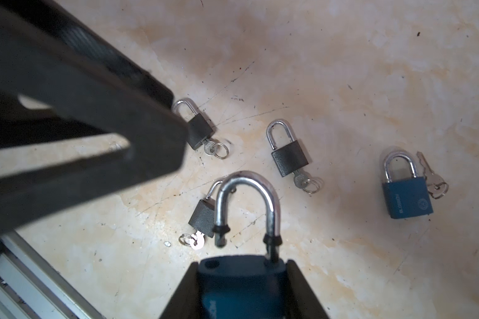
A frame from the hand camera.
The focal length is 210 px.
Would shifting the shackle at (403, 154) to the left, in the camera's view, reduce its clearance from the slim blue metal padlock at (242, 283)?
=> yes
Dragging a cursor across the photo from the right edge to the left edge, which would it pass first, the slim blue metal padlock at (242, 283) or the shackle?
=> the shackle
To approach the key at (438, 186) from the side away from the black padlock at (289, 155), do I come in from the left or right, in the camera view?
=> right
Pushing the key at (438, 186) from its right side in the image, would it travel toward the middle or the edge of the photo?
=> the middle
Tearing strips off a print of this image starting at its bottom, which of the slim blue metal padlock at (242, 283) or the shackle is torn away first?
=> the slim blue metal padlock
